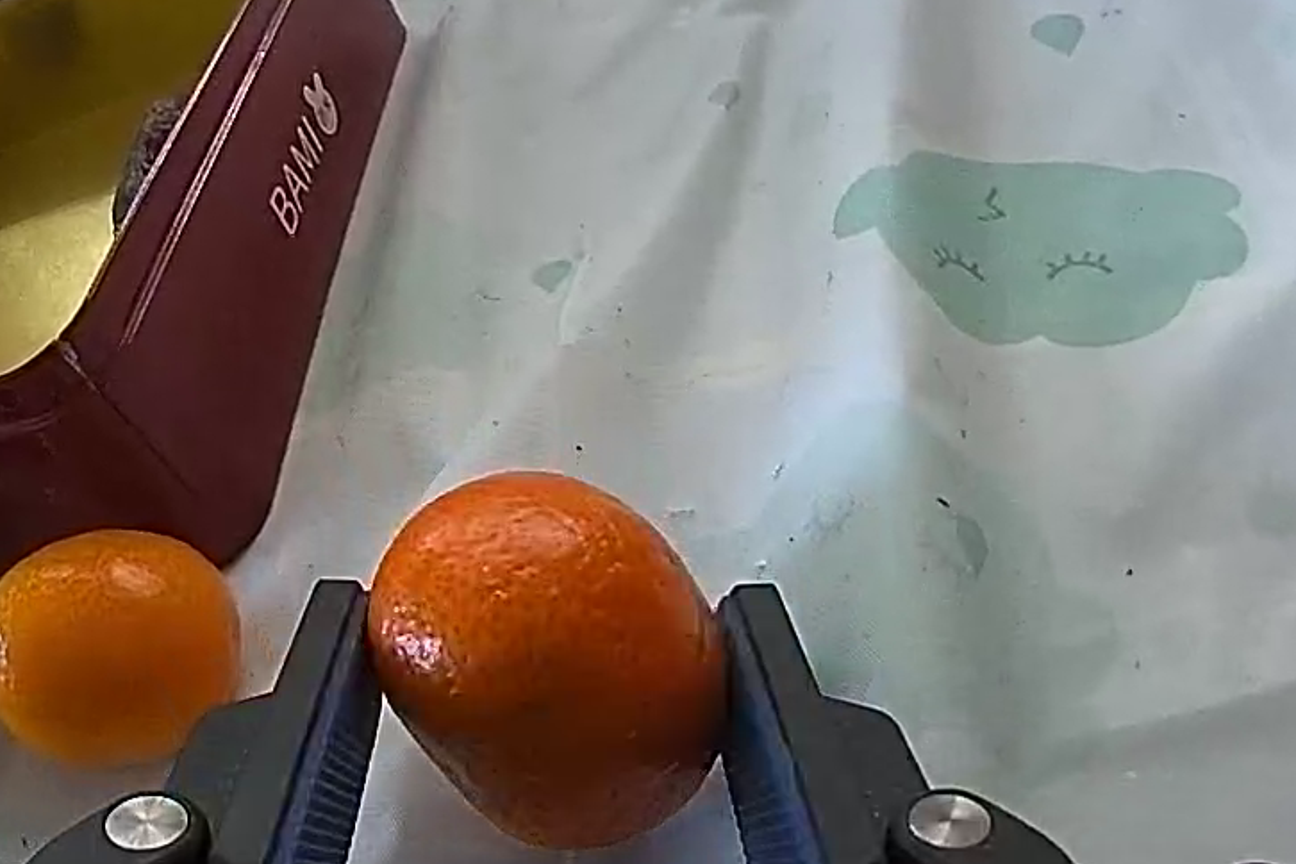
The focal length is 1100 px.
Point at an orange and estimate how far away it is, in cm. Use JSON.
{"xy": [545, 647], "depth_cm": 9.7}
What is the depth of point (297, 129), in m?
0.215
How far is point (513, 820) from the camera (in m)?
0.108
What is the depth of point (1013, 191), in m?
0.172
